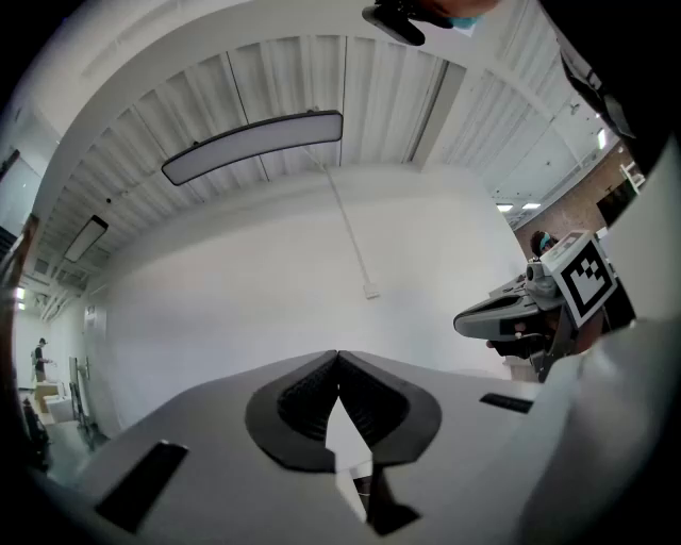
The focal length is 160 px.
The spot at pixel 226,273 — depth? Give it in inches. ~40.7 inches
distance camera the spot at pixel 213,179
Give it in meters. ~1.093 meters
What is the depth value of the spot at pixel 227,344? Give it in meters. ~0.884 meters
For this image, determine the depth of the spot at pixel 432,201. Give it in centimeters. ~126.4 centimeters
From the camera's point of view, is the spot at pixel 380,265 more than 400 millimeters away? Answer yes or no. yes
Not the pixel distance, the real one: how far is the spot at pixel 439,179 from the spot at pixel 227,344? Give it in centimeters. ~237.0 centimeters
